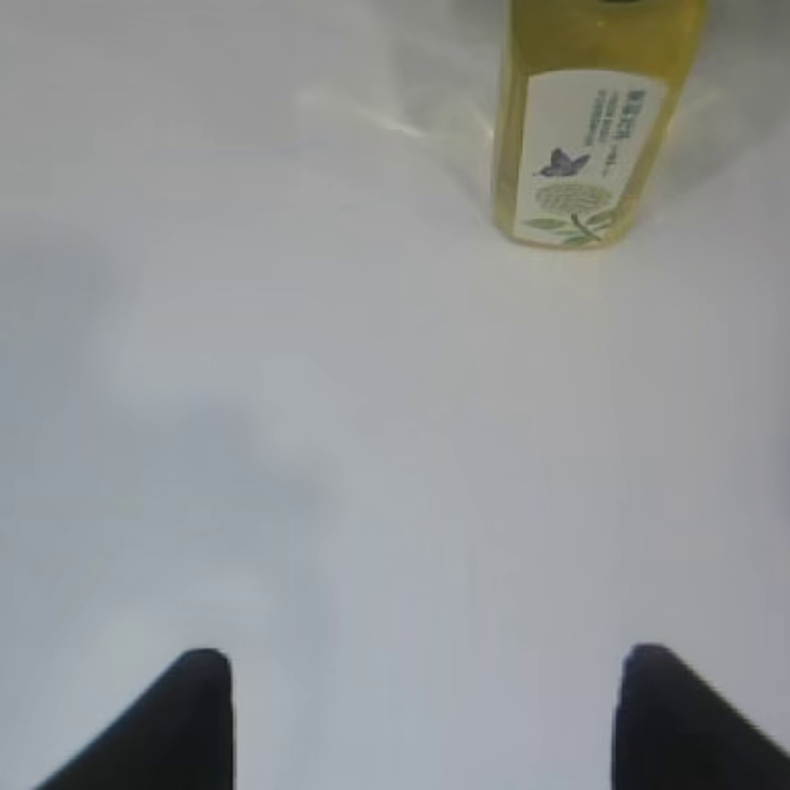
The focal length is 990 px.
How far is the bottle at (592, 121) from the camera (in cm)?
33.6
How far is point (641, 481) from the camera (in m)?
0.404
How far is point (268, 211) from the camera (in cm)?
44.0
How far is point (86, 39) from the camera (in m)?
0.465
